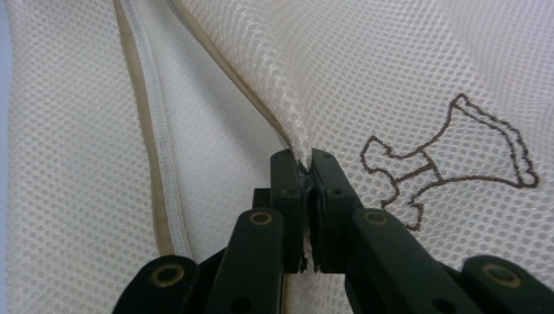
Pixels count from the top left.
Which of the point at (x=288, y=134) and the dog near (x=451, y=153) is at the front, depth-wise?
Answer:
The point at (x=288, y=134), it seems.
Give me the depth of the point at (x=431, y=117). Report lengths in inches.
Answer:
Estimated at 6.0 in.
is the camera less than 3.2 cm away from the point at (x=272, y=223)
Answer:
No.
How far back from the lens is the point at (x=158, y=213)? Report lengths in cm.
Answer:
Roughly 13.3 cm from the viewpoint.
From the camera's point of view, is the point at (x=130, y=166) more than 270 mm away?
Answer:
No.
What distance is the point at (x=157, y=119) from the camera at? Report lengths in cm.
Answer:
It's roughly 13.9 cm from the lens.
